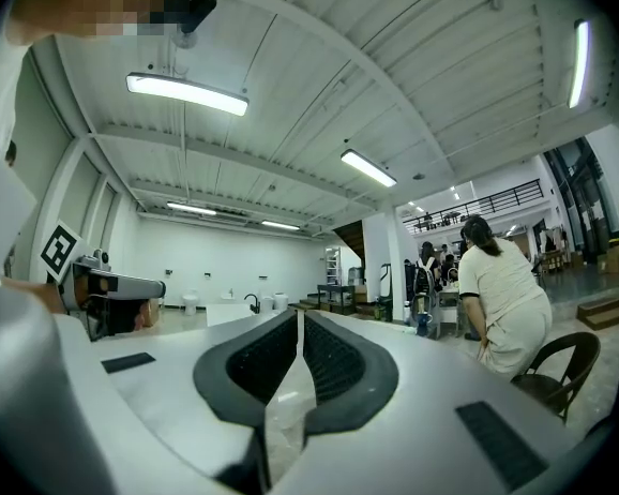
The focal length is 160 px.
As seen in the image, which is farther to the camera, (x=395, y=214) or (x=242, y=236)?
(x=242, y=236)

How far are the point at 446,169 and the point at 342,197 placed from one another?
210.7 cm

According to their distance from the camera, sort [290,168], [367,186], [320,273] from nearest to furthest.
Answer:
[290,168], [367,186], [320,273]

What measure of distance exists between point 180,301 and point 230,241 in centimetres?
237.5

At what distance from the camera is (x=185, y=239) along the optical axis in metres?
4.079

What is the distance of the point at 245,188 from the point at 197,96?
7.360 feet

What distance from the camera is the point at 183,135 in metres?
1.292

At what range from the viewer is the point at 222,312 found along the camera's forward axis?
7.152 feet

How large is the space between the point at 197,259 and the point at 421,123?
18.787 feet

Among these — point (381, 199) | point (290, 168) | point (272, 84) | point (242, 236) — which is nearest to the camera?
point (272, 84)

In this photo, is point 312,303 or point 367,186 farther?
point 312,303

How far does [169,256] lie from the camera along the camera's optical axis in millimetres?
3781

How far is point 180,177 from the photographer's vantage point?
2.404 meters

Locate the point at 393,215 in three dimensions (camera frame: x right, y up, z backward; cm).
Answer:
(190.2, 68.4, -340.1)

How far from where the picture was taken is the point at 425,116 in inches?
52.63

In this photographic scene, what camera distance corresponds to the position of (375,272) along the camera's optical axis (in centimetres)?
412.1

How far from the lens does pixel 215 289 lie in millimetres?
4431

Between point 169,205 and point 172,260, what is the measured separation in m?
1.892

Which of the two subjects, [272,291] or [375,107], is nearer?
[375,107]

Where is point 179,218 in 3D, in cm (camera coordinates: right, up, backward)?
(-367.2, 76.8, -373.7)

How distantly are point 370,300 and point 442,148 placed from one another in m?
3.592

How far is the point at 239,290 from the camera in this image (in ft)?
15.787

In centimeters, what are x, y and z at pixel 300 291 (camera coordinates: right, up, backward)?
(-33.1, -166.5, -597.5)
